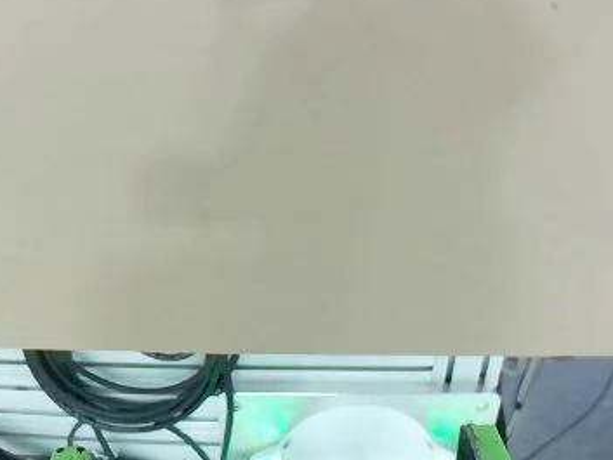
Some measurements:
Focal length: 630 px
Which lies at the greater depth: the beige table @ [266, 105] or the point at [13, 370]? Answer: That's the point at [13, 370].
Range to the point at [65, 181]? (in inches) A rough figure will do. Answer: It's 11 in away.
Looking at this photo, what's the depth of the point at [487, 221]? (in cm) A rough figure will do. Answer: 29 cm.
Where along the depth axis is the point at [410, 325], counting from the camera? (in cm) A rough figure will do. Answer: 31 cm from the camera.
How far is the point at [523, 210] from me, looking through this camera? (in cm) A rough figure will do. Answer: Estimated at 29 cm.
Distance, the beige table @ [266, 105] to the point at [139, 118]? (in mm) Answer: About 55 mm.
